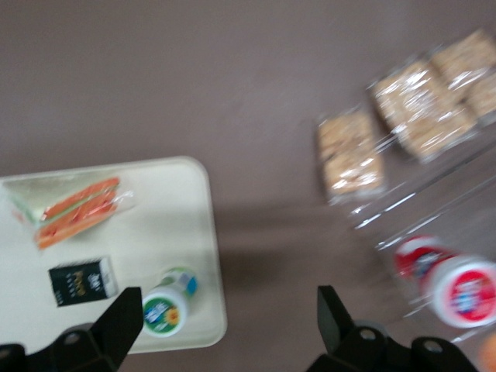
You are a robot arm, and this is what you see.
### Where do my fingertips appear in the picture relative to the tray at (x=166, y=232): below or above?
Below

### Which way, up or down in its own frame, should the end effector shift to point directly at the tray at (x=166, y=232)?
Down

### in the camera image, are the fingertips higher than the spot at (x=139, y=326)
Yes

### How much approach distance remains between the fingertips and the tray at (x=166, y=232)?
253 mm

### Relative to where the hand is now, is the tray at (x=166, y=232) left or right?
Left

